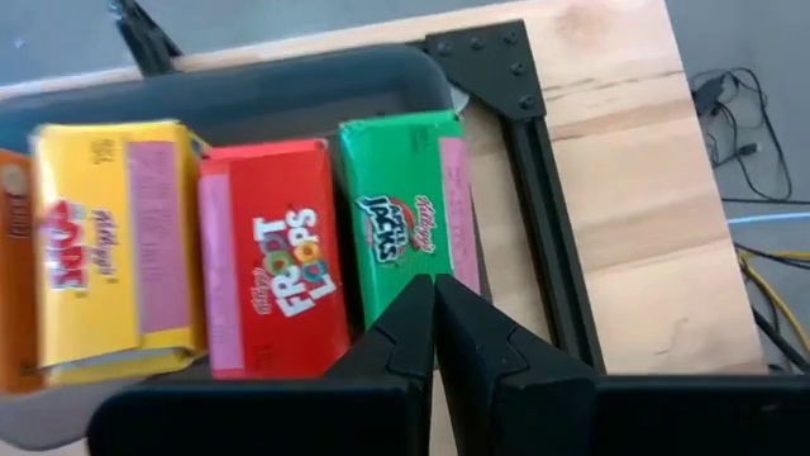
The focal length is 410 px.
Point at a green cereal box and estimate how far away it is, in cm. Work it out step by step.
Location: (403, 150)
Opposite edges: (352, 224), (470, 209)
Size in the image = sqrt((470 - 352)^2 + (224 - 209)^2) = 119 px
Actual size: about 3.9 cm
Distance = focal length * actual size / size in the image = 410 * 3.9 / 119 = 13.4 cm
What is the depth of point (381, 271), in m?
0.12
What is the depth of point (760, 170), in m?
1.18
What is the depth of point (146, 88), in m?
0.22
